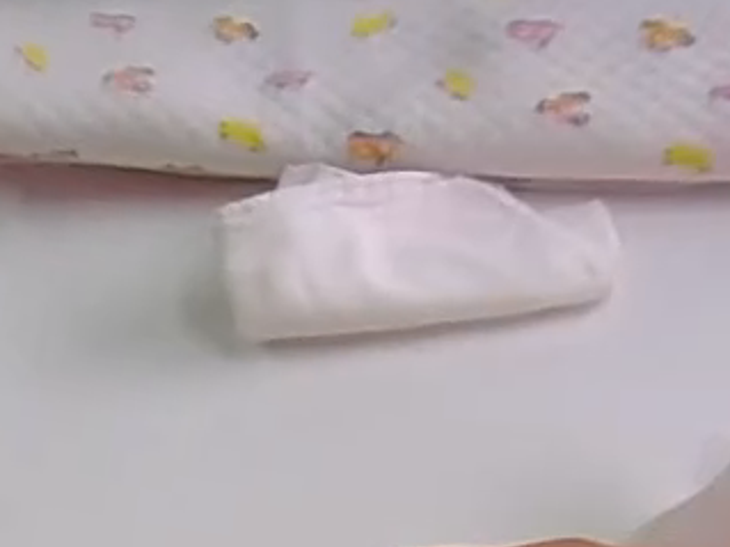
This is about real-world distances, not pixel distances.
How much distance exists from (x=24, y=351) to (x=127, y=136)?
0.337ft

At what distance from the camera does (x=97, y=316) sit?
48.6cm

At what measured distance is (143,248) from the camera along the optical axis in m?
0.524

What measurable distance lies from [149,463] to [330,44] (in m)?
0.199

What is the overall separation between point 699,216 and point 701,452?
116 mm

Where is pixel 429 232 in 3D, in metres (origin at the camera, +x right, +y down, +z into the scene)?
(0.023, -0.016, 0.509)

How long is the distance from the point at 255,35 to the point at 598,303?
0.591 feet

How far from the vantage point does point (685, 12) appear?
560 mm

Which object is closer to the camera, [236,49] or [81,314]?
[81,314]

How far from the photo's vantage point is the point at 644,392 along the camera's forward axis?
0.480 meters

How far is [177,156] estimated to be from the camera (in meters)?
0.527

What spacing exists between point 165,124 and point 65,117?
4.1 cm

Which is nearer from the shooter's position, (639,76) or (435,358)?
(435,358)

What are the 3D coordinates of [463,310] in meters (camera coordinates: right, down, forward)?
(0.035, 0.014, 0.493)

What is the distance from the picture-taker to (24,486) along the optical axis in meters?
0.439

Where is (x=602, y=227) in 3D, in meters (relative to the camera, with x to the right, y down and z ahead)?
(0.090, -0.017, 0.529)

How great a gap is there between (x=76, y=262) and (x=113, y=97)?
0.069 m

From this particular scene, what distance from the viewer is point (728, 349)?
49.5cm

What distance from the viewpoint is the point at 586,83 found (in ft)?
1.773

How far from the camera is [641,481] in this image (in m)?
0.466

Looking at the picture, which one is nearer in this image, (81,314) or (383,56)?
(81,314)
